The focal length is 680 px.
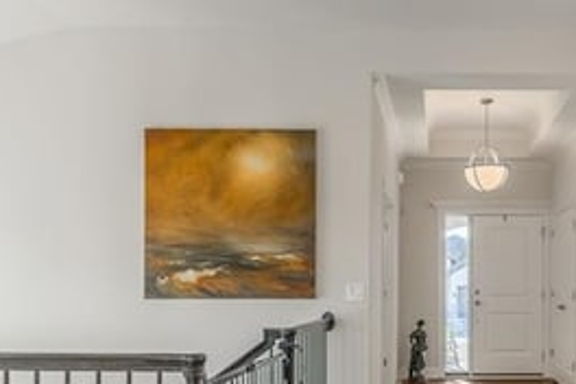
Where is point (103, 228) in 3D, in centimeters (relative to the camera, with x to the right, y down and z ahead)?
(-123, 28, 515)

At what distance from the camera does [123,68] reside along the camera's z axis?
5245 mm

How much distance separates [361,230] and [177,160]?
1.35 m

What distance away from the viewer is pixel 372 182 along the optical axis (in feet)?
16.1

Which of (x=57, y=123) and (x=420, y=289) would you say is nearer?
(x=57, y=123)

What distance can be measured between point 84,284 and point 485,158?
14.0 feet

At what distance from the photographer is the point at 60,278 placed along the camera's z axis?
5181 millimetres

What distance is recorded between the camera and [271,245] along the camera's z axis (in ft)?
15.8

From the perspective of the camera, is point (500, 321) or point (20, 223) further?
point (500, 321)

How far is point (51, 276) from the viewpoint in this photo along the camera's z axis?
5197 mm

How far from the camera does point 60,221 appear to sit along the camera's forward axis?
5.23m

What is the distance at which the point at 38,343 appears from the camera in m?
5.14

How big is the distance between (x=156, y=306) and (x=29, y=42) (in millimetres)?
2042

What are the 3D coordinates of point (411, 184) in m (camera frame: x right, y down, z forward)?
(1.50, -0.10, 8.19)

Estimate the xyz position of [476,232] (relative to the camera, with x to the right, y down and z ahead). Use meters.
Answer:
(2.26, 0.47, 7.92)

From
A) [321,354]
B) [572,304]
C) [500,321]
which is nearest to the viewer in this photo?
[321,354]

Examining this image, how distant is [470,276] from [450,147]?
5.14 ft

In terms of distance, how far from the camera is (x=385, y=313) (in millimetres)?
6293

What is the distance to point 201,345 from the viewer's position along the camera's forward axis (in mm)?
4905

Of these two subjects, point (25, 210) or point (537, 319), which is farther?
point (537, 319)

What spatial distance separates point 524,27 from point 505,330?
14.2 ft

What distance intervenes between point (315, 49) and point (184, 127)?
1.06 metres

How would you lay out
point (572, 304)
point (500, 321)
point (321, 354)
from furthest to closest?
point (500, 321), point (572, 304), point (321, 354)
